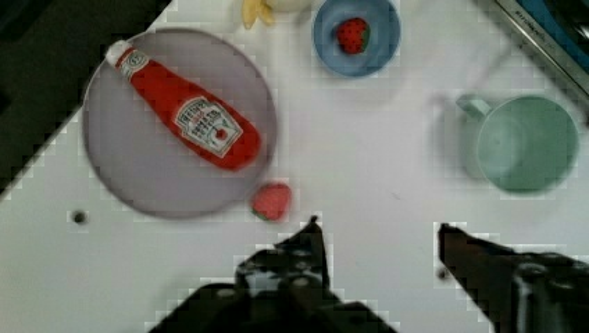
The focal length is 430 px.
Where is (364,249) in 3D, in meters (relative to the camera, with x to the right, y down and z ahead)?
(0.086, 0.118, 0.580)

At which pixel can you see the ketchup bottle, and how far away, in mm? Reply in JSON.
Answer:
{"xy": [191, 120], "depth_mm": 505}

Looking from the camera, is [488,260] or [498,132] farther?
[498,132]

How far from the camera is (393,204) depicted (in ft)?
1.92

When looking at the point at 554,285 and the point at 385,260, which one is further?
the point at 385,260

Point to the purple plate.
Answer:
[132,172]

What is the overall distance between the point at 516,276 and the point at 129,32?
1400mm

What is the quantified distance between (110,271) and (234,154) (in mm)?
242

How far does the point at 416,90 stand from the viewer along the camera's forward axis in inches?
23.11

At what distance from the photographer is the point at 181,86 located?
0.52m

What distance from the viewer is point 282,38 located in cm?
58.4

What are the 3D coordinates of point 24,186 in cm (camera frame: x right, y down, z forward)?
(-37.1, 3.3, 57.6)

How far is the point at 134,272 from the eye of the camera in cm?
57.9

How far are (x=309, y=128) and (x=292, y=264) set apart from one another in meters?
0.47

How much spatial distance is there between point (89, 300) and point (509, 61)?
0.66 metres

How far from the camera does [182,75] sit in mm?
570

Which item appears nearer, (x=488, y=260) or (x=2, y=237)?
(x=488, y=260)

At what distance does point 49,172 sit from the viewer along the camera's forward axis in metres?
0.58

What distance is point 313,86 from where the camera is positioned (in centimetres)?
58.5
